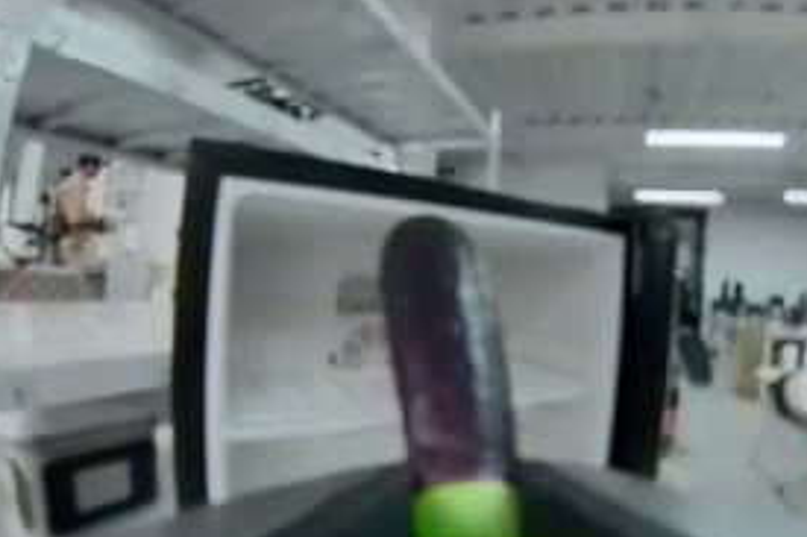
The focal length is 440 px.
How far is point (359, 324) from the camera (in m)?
0.503
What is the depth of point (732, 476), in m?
2.341
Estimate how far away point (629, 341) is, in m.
0.436
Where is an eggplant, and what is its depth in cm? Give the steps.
Pixel: (438, 300)
Edges: (407, 431), (512, 419)
Span in pixels = sqrt((512 - 407)**2 + (431 - 419)**2) = 106 px
Actual span ~ 2.6 cm
Distance from the camera = focal length * actual span / span in pixels = 440 * 2.6 / 106 = 10.8 cm
